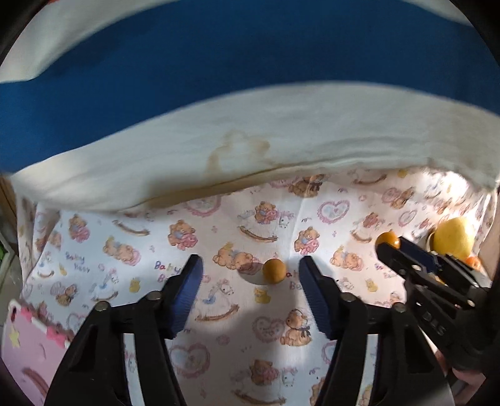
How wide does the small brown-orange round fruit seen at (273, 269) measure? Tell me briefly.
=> It measures about 2.3 centimeters.
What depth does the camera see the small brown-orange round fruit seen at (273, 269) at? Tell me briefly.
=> Approximately 17.5 centimeters.
